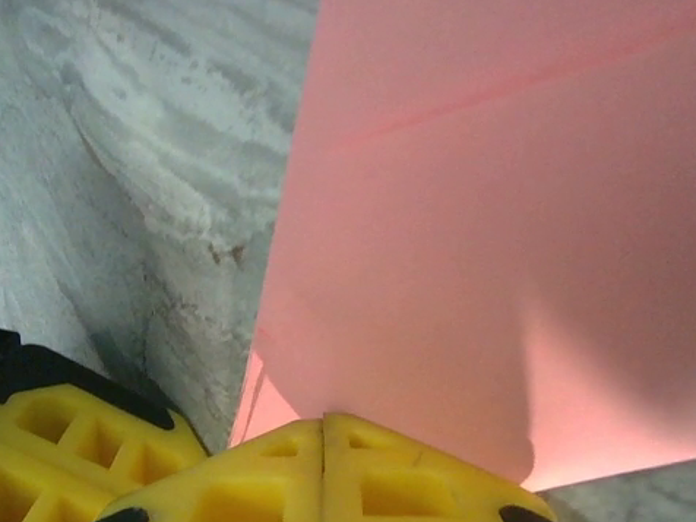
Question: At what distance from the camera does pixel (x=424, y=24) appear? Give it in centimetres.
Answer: 6.9

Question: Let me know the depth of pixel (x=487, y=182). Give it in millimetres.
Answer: 69

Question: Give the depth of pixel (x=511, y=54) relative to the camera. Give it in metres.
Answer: 0.063

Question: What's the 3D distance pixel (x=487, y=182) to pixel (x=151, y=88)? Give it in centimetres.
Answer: 8.0

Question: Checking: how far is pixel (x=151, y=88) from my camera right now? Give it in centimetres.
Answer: 11.7

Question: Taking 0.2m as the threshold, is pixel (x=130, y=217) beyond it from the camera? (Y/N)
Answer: N

